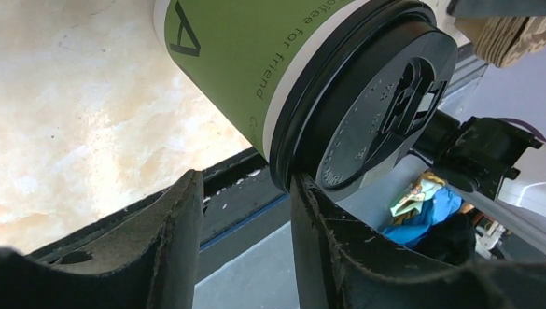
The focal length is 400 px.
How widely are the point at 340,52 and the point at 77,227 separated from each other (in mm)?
201

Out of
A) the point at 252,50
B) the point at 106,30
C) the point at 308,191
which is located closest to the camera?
the point at 308,191

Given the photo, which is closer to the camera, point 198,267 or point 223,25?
point 223,25

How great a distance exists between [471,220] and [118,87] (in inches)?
36.59

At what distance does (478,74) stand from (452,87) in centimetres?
11.9

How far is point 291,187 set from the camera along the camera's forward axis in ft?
0.437

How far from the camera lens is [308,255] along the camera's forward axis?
10.0 centimetres

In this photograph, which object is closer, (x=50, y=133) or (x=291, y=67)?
(x=291, y=67)

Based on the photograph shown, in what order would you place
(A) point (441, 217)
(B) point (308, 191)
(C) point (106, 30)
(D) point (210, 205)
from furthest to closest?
1. (A) point (441, 217)
2. (D) point (210, 205)
3. (C) point (106, 30)
4. (B) point (308, 191)

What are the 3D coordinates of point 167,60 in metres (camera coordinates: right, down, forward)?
(-0.058, -0.052, 0.217)

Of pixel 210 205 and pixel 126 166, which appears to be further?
pixel 210 205

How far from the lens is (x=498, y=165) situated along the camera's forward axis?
1.532 feet

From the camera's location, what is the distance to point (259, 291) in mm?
558

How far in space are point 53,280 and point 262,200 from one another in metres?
0.371

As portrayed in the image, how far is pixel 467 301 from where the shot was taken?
1.50 inches

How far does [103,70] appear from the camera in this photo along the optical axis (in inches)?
7.54

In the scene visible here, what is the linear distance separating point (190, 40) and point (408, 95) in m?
0.091

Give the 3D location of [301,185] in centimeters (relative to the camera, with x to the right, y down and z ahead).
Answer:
(0.9, 0.9, 12.5)

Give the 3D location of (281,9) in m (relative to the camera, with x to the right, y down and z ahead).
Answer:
(0.003, -0.052, 0.143)

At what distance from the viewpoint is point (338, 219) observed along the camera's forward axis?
0.098 m

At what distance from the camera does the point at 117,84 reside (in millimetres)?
203

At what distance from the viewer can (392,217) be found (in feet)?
2.955
